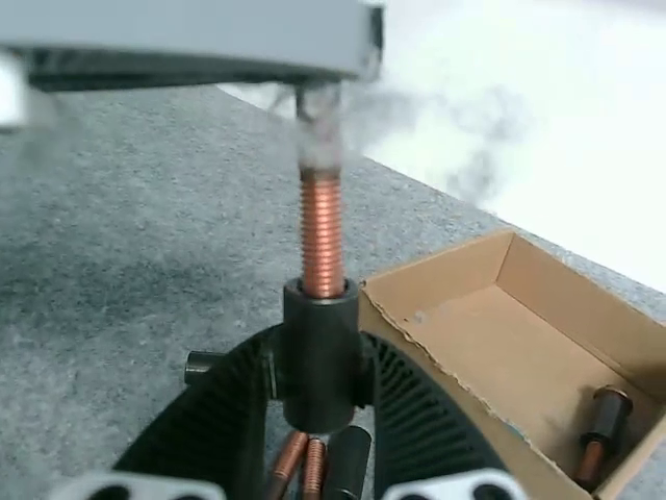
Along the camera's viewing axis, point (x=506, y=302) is 0.371 metres out.
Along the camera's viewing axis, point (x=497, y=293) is 0.381 metres out.
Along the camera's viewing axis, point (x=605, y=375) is 0.323 metres out.
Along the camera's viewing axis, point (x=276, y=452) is 0.232 metres out.
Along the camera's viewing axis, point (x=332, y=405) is 0.115 metres out.
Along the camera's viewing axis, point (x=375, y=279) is 0.283 metres out.
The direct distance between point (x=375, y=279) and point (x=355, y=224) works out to 0.160 metres.
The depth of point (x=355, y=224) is 0.438 metres.
